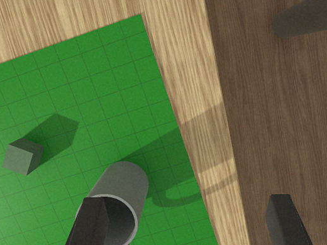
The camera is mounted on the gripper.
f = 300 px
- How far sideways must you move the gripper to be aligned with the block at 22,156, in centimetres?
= left 21.0
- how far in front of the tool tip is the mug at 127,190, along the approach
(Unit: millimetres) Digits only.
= 157
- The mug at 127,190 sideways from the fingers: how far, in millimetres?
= left 62
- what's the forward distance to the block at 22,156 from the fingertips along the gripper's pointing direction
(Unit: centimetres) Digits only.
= 21.5
